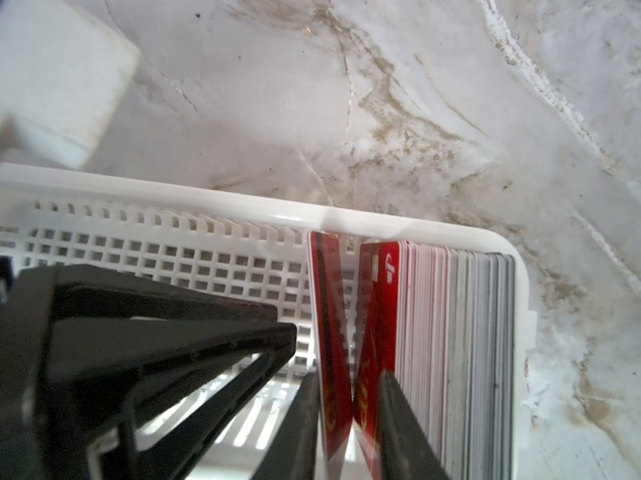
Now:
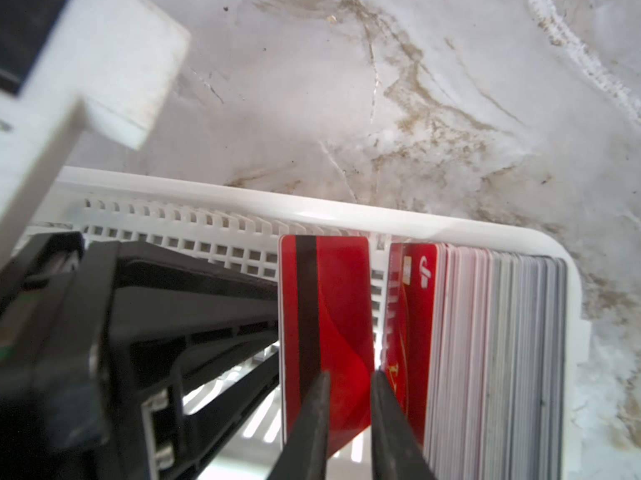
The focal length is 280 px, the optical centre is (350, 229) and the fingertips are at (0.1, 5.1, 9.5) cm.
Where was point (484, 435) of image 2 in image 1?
[446, 419]
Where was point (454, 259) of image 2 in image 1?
[415, 255]
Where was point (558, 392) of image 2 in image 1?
[509, 374]
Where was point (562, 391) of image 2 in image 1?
[512, 373]
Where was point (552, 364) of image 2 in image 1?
[503, 349]
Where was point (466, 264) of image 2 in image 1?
[425, 260]
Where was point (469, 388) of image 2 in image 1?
[431, 376]
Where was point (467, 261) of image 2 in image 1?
[427, 257]
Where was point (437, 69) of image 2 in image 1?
[407, 83]
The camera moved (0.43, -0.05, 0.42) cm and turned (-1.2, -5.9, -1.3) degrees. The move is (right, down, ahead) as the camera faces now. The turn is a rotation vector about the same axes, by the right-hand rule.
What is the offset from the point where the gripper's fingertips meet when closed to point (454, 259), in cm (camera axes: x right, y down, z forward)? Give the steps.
In image 1: (415, 255)
Lens distortion: small
Corrected for the turn = (415, 255) rotated by (1.2, 5.9, 1.3) degrees = (446, 252)
Disparity in x = 446 - 454 = -8 px, too small to triangulate
Estimated depth: about 9.0 cm
Right of the camera = (x - centre x) * depth / focal length = (454 - 350) * 9.0 / 280 = 3.3 cm
Down from the camera = (y - centre y) * depth / focal length = (259 - 229) * 9.0 / 280 = 1.0 cm
From the fingertips = (right, down, depth) - fingertips = (3.3, 1.0, 9.0) - (0.1, 5.1, 9.5) = (3.2, -4.1, -0.5) cm
Between the fingers? no
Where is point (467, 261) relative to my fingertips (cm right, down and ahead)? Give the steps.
In image 1: (427, 257)
Lens distortion: small
Corrected for the turn = (427, 257) rotated by (1.2, 5.9, 1.3) degrees = (458, 254)
Disparity in x = 458 - 467 = -9 px, too small to triangulate
Estimated depth: about 8.9 cm
Right of the camera = (x - centre x) * depth / focal length = (467 - 350) * 8.9 / 280 = 3.7 cm
Down from the camera = (y - centre y) * depth / focal length = (261 - 229) * 8.9 / 280 = 1.0 cm
From the fingertips = (right, down, depth) - fingertips = (3.7, 1.0, 8.9) - (0.1, 5.1, 9.5) = (3.6, -4.1, -0.6) cm
Between the fingers? no
